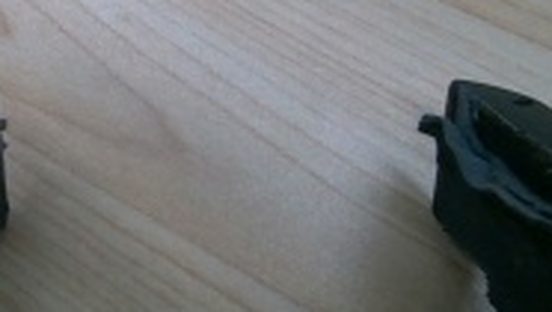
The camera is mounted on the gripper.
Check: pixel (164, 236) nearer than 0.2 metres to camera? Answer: yep
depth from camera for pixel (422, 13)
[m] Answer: Roughly 0.130 metres.
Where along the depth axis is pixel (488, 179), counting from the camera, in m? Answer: Depth: 0.083 metres.
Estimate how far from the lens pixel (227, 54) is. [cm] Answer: It's roughly 11.9 centimetres from the lens.
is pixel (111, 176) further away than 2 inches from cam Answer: yep
